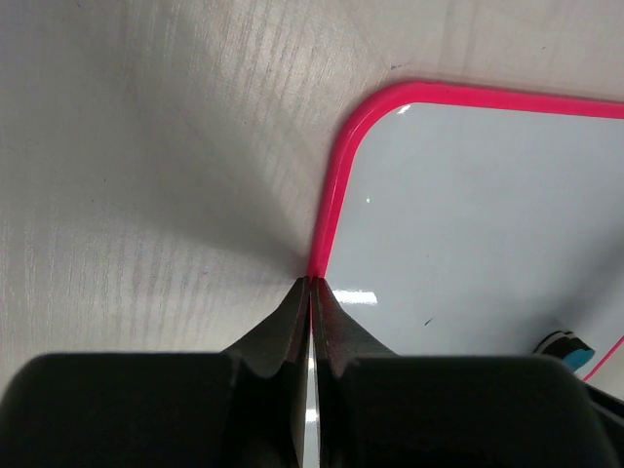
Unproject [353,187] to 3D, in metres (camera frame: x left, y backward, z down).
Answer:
(-0.014, -0.132, -0.018)

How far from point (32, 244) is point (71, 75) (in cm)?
4.9

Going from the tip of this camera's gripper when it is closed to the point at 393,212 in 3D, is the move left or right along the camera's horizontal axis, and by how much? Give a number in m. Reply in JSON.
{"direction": "right", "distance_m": 0.032}

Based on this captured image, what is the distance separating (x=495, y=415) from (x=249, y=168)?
9.8 centimetres

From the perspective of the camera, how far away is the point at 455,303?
20.0 cm

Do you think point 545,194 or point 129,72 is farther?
point 545,194

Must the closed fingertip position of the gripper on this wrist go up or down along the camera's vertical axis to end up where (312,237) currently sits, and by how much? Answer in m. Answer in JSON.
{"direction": "up", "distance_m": 0.018}

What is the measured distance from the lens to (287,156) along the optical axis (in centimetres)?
11.6

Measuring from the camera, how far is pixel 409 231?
155 mm

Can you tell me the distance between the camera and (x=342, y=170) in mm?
125

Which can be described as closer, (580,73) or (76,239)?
(76,239)

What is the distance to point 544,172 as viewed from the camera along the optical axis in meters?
0.163

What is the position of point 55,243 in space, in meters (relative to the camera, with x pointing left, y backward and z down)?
(0.073, -0.106, 0.001)

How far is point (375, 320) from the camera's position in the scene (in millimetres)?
182

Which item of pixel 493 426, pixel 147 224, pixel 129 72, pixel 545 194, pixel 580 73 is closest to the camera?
pixel 493 426

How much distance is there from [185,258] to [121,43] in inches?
2.53

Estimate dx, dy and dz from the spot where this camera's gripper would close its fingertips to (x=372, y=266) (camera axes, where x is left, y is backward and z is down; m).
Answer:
(-0.026, -0.010, -0.006)

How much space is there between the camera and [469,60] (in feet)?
0.391

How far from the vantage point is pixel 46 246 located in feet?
0.348

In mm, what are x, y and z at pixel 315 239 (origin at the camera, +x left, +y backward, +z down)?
(0, -140, 0)

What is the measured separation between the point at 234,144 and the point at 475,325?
179 mm

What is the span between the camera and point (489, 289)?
0.666ft

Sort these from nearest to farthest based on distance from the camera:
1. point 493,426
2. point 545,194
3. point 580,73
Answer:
point 493,426, point 580,73, point 545,194

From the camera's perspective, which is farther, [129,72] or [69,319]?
[69,319]

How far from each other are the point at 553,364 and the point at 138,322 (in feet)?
0.431

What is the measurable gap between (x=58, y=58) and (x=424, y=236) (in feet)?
0.439

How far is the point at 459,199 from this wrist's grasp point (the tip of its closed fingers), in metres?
0.069
